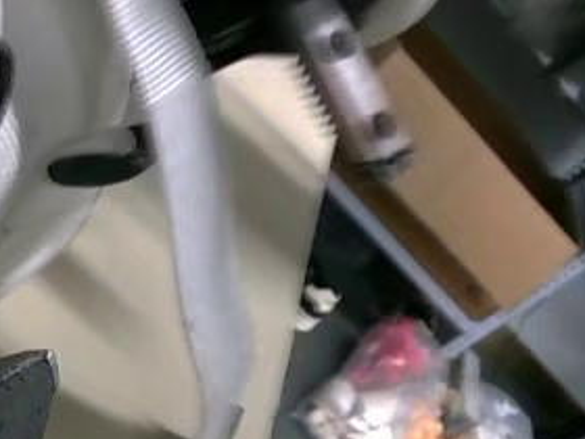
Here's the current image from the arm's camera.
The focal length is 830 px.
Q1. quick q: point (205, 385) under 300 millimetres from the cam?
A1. Yes.

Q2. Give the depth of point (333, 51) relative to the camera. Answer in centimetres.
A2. Roughly 16.2 centimetres from the viewpoint.

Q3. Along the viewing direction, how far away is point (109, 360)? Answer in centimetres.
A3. About 23.2 centimetres.

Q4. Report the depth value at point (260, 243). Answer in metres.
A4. About 0.309 metres.

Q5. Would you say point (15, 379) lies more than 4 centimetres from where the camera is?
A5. Yes.

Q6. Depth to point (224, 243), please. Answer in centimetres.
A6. Looks like 15.5 centimetres.

